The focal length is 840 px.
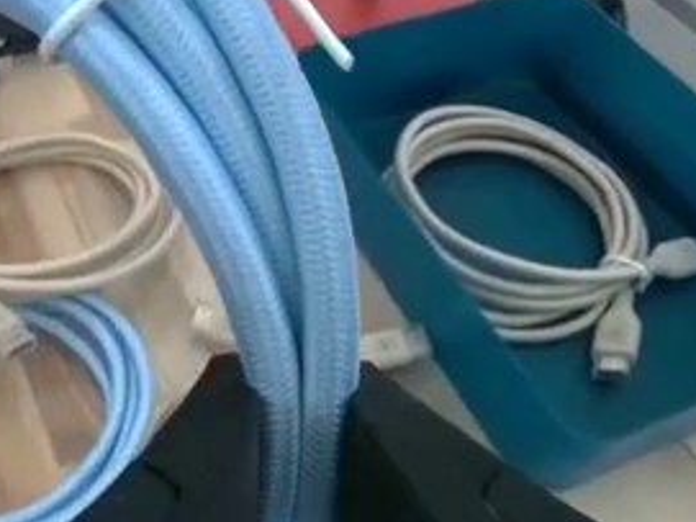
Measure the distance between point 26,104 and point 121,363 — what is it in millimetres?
218

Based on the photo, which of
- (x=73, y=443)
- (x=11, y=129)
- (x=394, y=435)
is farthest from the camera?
(x=11, y=129)

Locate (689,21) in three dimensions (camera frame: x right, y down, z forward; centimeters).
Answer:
(87.7, -62.4, 231.7)

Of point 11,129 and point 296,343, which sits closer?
point 296,343

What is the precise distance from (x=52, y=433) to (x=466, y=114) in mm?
295

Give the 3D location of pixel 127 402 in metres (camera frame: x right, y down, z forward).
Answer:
(-0.098, 0.063, 0.361)

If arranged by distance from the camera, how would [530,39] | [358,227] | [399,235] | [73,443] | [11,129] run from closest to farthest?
[73,443] → [399,235] → [358,227] → [11,129] → [530,39]

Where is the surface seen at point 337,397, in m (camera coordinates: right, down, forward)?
(-0.001, 0.015, 0.092)

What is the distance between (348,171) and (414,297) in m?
0.071

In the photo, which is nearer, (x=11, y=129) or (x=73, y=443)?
(x=73, y=443)

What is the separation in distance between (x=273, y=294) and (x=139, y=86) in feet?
0.087

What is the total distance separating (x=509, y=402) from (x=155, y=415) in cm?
15.6

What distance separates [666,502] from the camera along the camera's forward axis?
387 millimetres

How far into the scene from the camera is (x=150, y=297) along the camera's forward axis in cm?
41.9

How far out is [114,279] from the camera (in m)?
0.381

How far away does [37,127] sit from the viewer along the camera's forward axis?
1.598ft

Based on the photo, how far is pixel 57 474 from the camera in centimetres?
35.2

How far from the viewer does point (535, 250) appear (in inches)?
18.38

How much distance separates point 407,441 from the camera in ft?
0.262

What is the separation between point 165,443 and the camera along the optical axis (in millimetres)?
76

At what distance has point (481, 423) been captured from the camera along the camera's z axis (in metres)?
0.389
